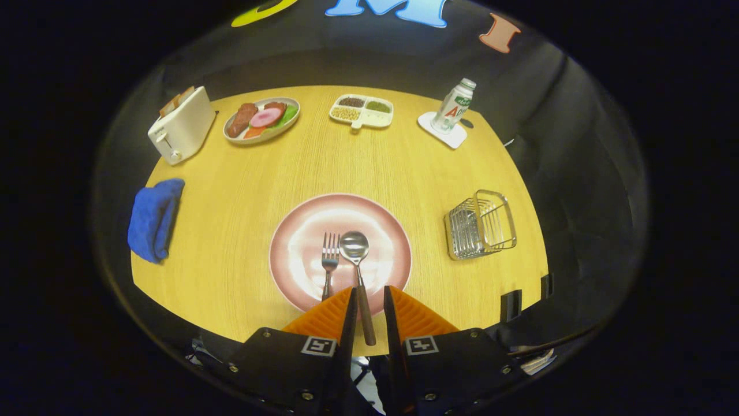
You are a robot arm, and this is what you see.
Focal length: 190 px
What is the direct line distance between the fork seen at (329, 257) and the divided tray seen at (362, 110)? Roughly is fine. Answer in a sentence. The real-world distance between the fork seen at (329, 257) and the divided tray seen at (362, 110) is approximately 0.39 meters.
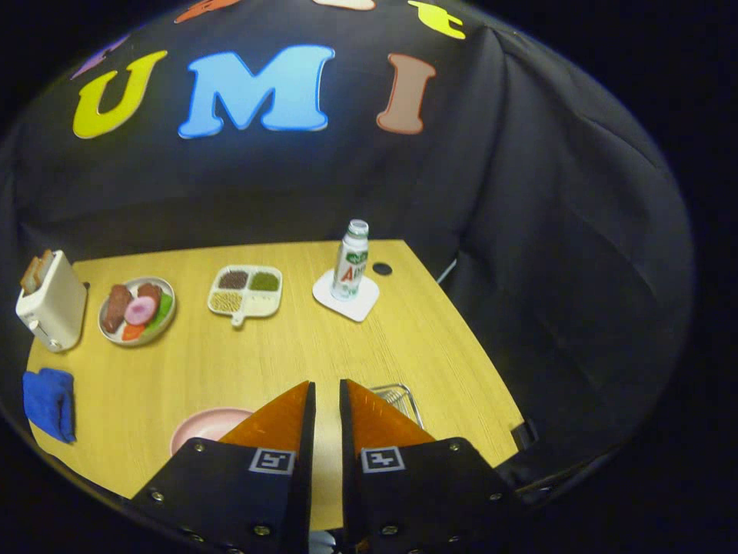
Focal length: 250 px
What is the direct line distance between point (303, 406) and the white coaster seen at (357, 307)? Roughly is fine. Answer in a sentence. The real-world distance between point (303, 406) and the white coaster seen at (357, 307) is approximately 0.42 meters.
